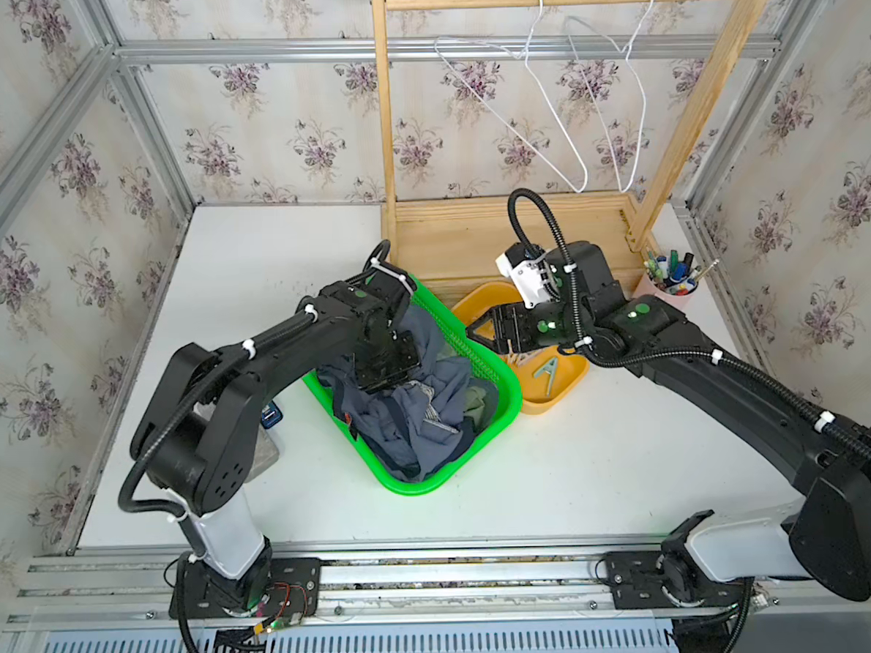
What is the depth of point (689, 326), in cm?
56.5
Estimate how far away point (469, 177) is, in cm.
122.1
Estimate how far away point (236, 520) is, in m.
0.574
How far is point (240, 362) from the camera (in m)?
0.501
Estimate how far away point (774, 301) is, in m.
1.041
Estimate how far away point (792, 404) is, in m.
0.463
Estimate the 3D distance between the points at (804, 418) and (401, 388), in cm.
51.4
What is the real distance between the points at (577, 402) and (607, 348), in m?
0.376
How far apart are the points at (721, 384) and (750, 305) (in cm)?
72.0
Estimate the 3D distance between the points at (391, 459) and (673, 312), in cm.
46.2
